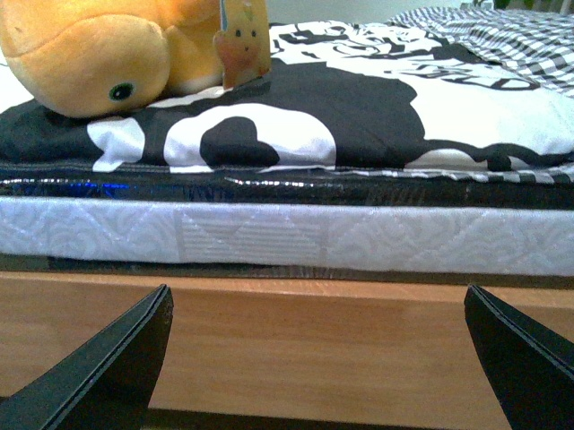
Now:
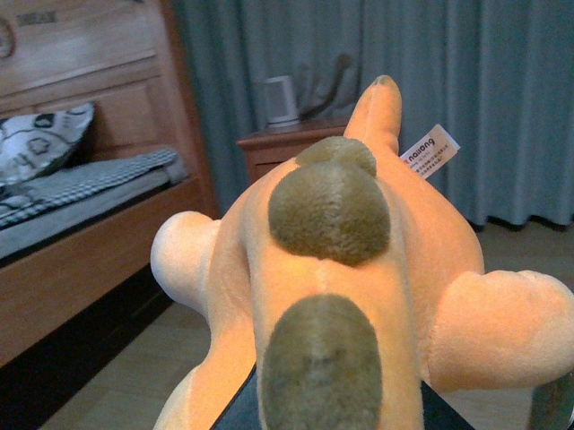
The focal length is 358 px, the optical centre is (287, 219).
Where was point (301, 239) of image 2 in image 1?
moved
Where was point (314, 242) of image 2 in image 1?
moved
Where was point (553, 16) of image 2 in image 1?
out of view
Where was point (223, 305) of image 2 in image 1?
moved
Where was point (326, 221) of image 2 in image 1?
moved
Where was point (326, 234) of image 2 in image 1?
moved
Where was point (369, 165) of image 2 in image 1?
moved
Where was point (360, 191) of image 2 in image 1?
moved
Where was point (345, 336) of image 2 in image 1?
moved
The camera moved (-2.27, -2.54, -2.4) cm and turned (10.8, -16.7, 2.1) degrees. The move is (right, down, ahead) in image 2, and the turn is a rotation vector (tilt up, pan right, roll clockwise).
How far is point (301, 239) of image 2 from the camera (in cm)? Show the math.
Same point in image 1: it moved, so can't triangulate
Depth: about 6.5 cm
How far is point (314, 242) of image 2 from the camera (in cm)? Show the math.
Same point in image 1: it moved, so can't triangulate
Depth: about 6.4 cm
